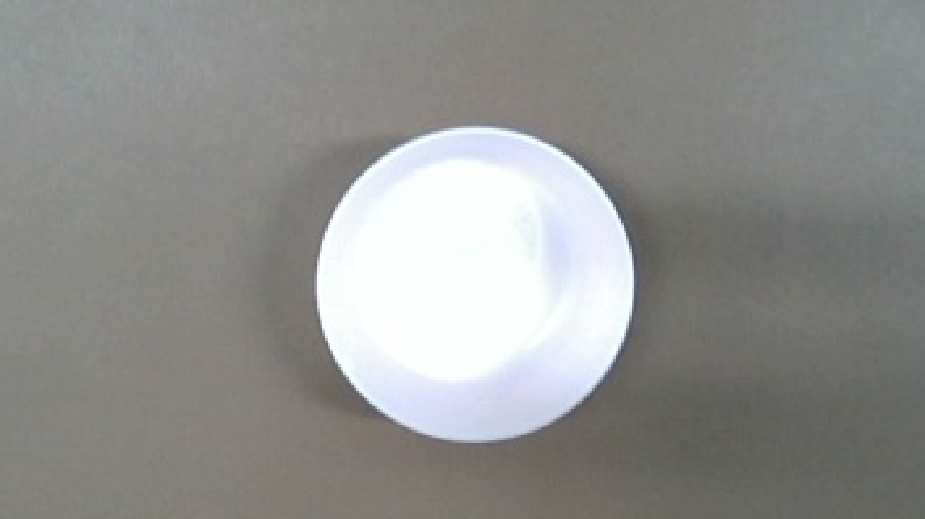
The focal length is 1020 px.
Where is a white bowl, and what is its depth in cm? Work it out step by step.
Position in the image: (472, 258)
Edge pixels: (318, 285), (632, 285)
Size in the image = 632 - 318 = 314 px
Physical size: about 12.3 cm
Distance from the camera = focal length * physical size / size in the image = 1020 * 12.3 / 314 = 40.0 cm
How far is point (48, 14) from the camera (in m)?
0.413
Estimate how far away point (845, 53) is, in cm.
41.1
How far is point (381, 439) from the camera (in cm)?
43.2
